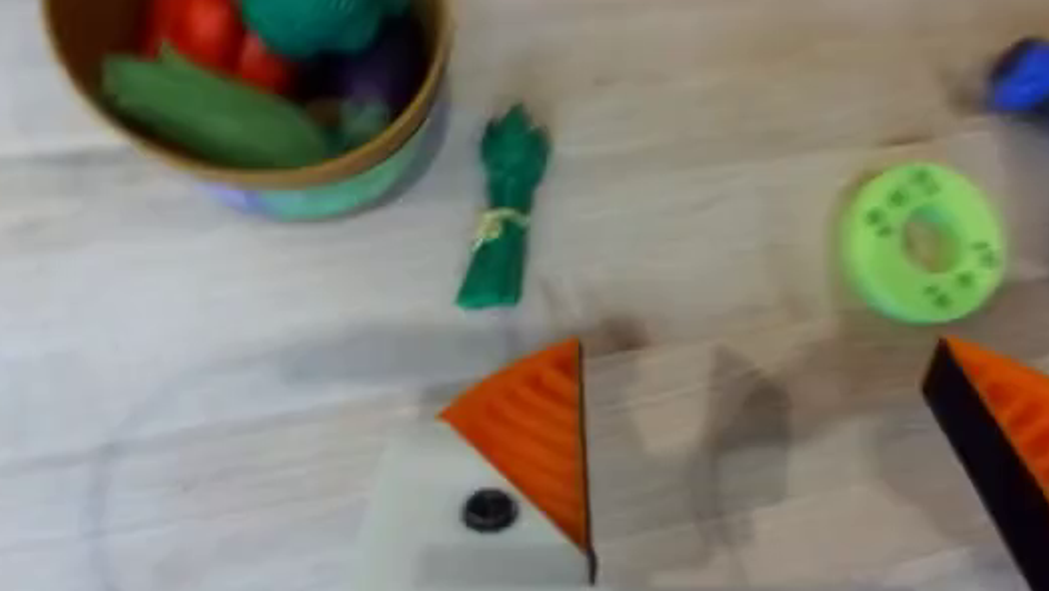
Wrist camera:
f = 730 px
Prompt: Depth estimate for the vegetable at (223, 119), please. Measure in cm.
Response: I'd estimate 27.9 cm.

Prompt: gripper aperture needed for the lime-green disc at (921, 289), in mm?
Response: 89 mm, roughly.

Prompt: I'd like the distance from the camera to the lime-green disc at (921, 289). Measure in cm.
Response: The camera is 38.5 cm from the lime-green disc at (921, 289).

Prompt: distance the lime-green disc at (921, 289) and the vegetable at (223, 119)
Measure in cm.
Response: The distance is about 33.8 cm.

